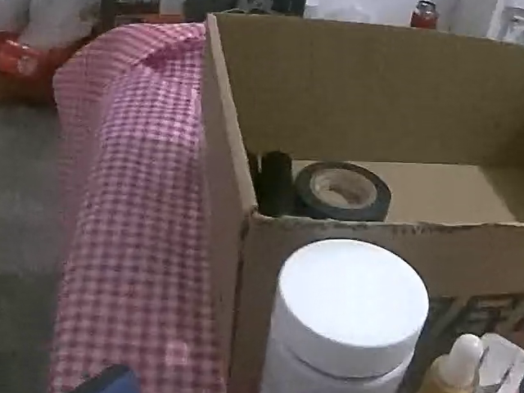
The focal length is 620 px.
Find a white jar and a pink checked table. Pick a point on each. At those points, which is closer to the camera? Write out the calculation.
White jar: pixel (337, 367), depth ≈ 19.3 cm
Pink checked table: pixel (153, 260), depth ≈ 34.6 cm
Compare the depths: 19.3 < 34.6
Closer: white jar
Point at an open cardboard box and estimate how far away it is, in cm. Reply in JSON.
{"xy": [489, 260], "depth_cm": 25.2}
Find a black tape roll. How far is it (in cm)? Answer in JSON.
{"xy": [341, 191], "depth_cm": 42.1}
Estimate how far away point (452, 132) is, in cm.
46.8
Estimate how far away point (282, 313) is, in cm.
19.8
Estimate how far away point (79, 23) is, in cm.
128.7
